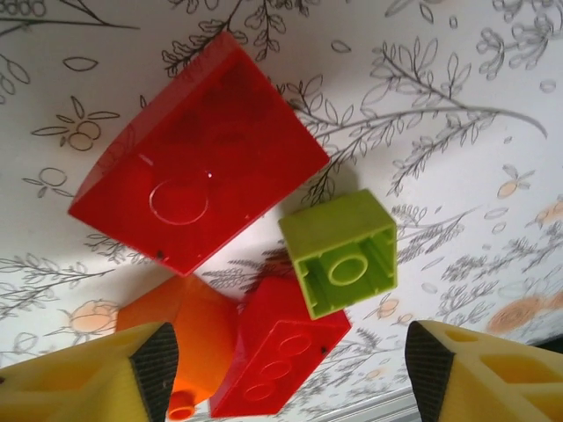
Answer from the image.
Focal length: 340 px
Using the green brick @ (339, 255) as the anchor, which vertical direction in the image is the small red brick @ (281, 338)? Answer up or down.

down

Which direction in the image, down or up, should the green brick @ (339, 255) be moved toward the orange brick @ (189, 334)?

down

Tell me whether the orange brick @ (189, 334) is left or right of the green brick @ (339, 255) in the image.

left

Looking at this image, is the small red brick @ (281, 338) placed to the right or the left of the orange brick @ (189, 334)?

right

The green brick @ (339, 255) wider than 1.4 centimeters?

yes

